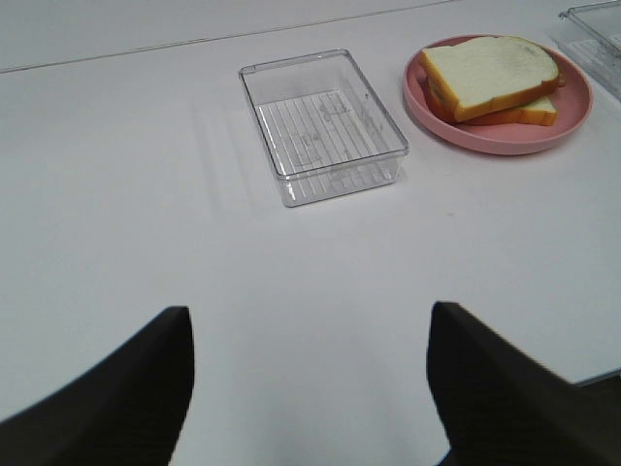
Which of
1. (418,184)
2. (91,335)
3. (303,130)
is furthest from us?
(303,130)

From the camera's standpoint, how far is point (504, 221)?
0.46 m

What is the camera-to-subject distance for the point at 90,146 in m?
0.54

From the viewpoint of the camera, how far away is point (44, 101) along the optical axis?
598 millimetres

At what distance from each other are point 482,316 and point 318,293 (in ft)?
0.45

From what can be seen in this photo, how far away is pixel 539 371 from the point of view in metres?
0.09

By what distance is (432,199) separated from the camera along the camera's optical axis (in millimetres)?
483

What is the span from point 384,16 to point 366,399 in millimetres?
574

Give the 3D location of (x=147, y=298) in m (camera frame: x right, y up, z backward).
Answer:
(-0.139, -0.074, -0.412)

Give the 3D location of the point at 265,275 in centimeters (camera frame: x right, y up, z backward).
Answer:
(-3.9, -5.7, -42.6)

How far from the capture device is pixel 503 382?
0.08 metres

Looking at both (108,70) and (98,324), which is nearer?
(98,324)

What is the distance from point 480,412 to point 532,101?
521 millimetres

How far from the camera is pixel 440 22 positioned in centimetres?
70.8

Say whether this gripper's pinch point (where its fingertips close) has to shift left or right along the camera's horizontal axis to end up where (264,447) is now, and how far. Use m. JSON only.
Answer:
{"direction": "left", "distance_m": 0.031}

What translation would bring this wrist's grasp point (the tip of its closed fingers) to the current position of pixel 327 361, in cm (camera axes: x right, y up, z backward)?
(1.4, -8.5, -25.2)

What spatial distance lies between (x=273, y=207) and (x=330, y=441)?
0.735 ft

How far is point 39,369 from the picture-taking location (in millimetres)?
373

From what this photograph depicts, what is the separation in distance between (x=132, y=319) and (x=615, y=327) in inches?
15.46

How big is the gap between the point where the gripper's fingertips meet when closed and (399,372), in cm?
27.1

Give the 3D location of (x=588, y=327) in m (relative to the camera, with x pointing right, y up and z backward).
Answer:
(0.225, -0.093, -0.388)

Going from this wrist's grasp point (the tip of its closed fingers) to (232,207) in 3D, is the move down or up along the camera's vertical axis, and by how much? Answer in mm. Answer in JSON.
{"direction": "up", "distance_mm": 36}

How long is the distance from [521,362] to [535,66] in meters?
0.53

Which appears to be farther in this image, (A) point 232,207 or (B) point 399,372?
(A) point 232,207

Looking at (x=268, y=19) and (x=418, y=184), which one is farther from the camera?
(x=268, y=19)

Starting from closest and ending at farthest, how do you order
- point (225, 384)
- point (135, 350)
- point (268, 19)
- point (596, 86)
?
point (135, 350) → point (225, 384) → point (596, 86) → point (268, 19)

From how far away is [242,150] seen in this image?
0.53m
